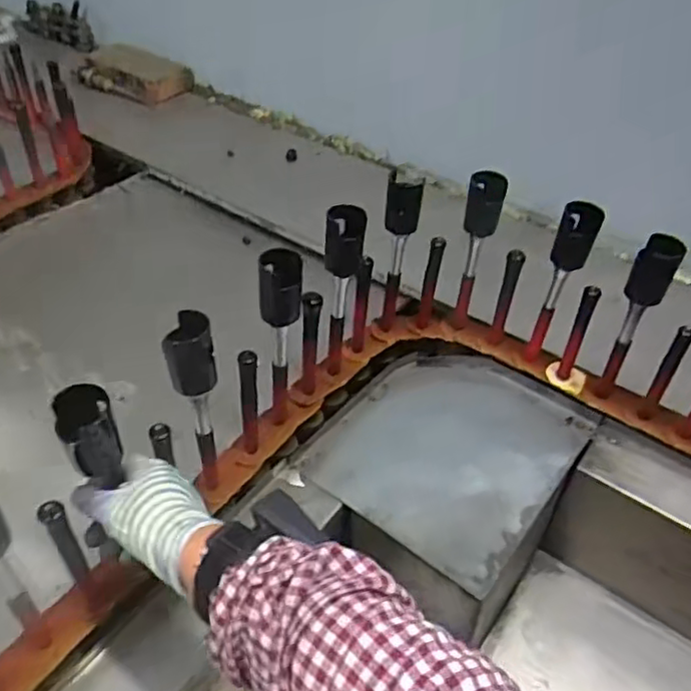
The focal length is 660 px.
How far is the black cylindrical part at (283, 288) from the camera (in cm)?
64.4
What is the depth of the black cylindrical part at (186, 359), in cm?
56.7
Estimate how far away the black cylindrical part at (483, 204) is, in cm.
78.7
